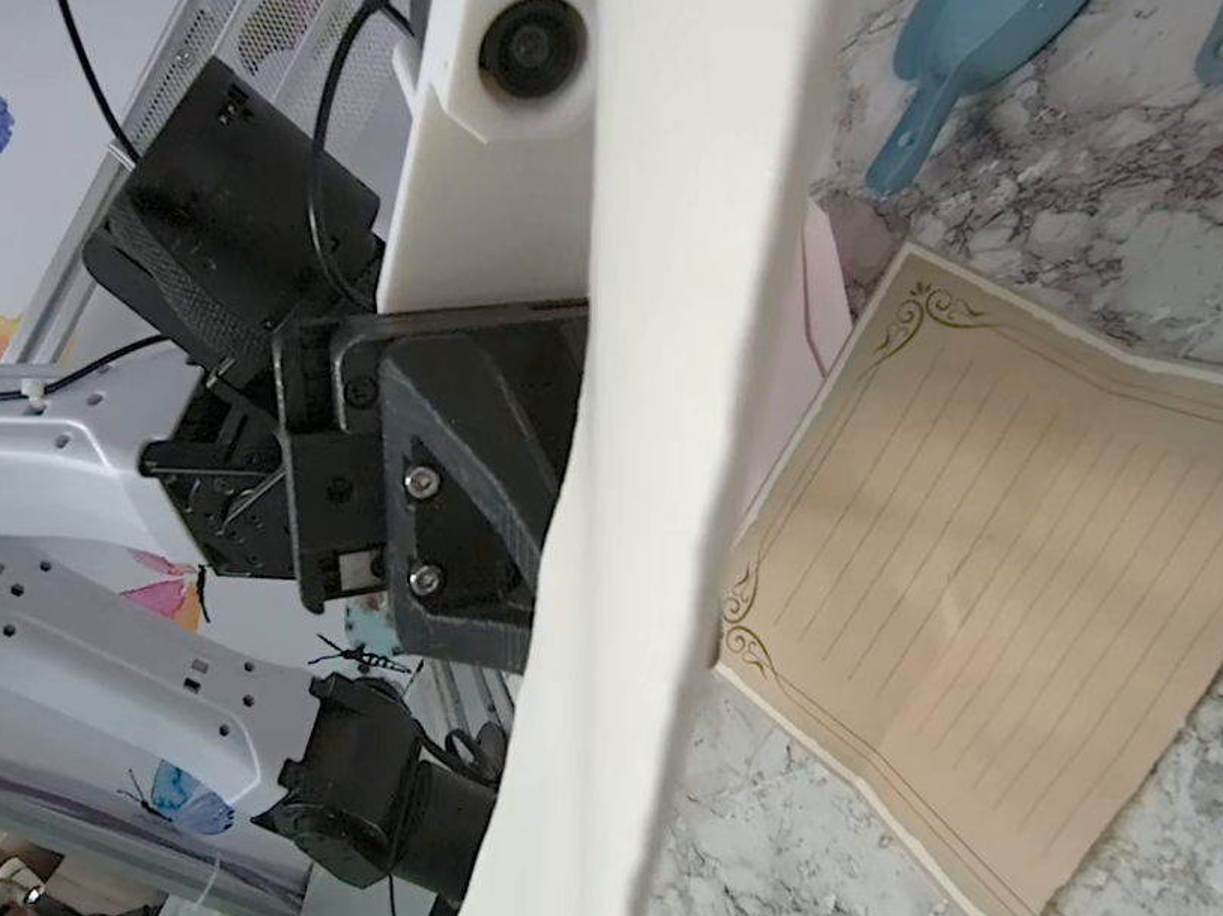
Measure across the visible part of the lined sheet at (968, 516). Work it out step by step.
Physical size ≈ 16.8 cm
Edge pixels: (818, 407), (1204, 688)
Size in the image = √((1204 − 818)² + (688 − 407)²) = 477 px
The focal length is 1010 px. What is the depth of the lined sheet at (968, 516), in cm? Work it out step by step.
Depth = focal length × physical size ÷ size in the image = 1010 × 16.8 ÷ 477 = 35.6 cm
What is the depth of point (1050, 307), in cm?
42.5
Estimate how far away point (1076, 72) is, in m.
0.481
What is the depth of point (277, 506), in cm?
30.7
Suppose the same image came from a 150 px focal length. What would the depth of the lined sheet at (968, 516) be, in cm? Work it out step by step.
Depth = focal length × physical size ÷ size in the image = 150 × 16.8 ÷ 477 = 5.3 cm
